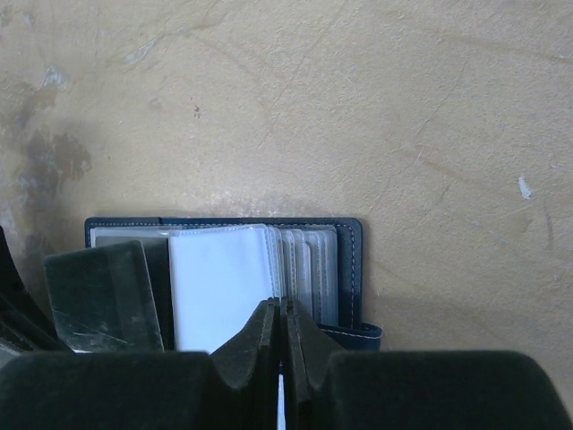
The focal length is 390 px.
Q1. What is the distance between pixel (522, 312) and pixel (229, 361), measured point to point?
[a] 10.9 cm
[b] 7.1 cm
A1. [a]

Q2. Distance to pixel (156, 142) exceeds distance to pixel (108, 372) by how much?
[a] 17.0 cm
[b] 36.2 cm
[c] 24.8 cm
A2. [a]

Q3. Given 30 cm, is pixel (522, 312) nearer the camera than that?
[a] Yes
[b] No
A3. [a]

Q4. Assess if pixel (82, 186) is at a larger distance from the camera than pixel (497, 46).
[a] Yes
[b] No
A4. [a]

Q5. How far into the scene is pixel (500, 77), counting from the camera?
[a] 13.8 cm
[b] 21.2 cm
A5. [a]

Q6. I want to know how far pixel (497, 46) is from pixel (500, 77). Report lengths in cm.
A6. 1.1 cm

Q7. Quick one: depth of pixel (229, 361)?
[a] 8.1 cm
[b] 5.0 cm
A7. [a]

